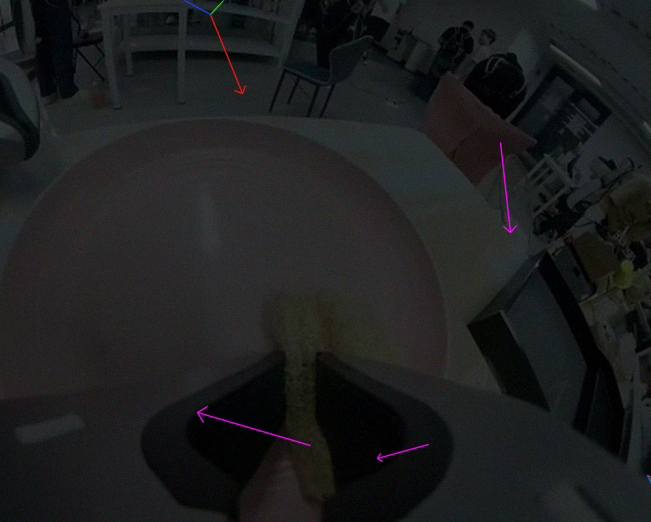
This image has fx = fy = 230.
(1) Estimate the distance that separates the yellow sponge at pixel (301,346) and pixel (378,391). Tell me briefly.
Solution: approx 4.8 cm
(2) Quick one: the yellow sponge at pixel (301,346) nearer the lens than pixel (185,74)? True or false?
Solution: true
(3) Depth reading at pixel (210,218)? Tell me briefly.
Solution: Pixel (210,218) sits about 14.6 cm away.
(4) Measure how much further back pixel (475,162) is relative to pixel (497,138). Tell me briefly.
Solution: 21.3 cm farther.
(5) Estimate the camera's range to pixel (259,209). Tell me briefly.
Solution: It's roughly 16.2 cm from the lens.
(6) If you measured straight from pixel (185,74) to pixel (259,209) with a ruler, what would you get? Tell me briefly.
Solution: My estimate is 256.9 cm.
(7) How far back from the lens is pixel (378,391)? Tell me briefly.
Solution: Close to 7.1 cm.
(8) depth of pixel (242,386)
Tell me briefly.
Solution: That's 7.5 cm.
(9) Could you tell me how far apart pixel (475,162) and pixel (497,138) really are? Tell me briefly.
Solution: Around 22.2 cm, point to point.
